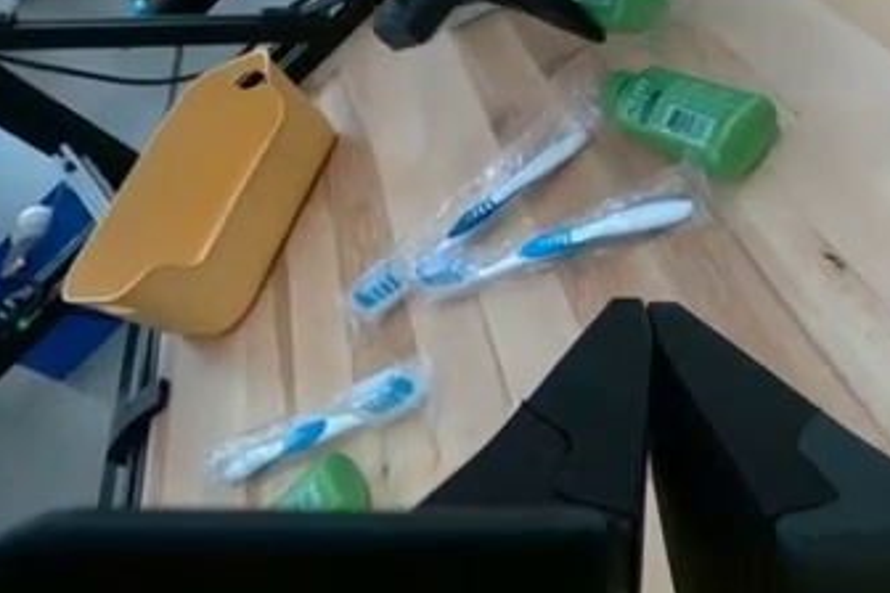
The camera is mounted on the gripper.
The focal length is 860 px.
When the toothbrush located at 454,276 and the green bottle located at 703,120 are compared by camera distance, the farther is the toothbrush.
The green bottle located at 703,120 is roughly 4 cm across.
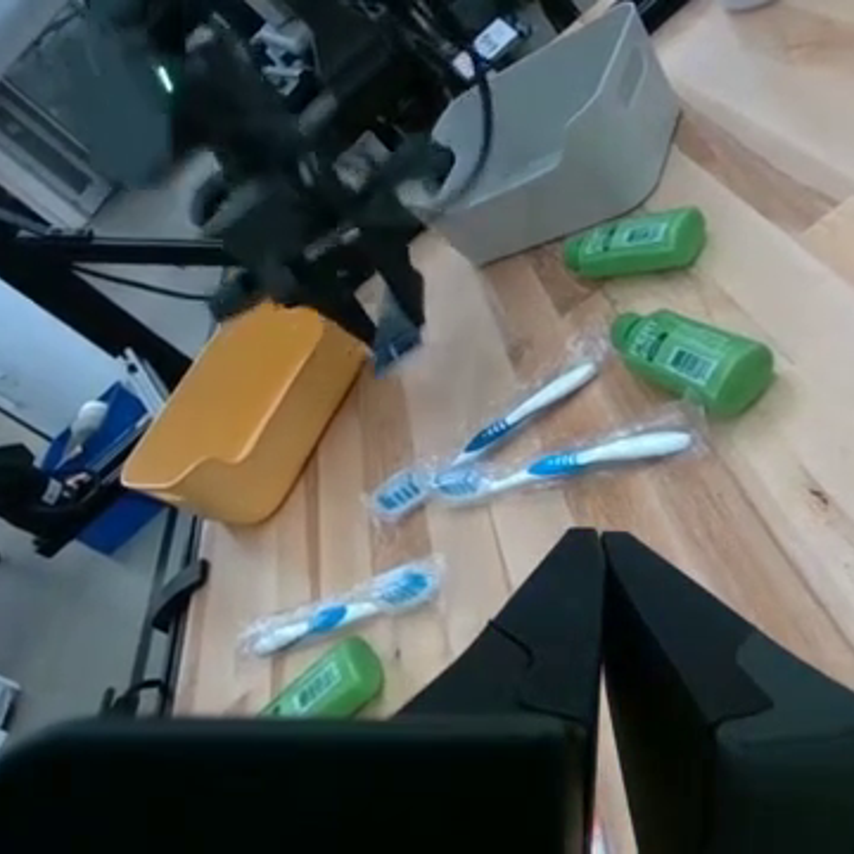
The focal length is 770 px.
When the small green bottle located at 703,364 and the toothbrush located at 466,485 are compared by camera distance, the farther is the toothbrush.
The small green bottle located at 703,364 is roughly 4 cm across.
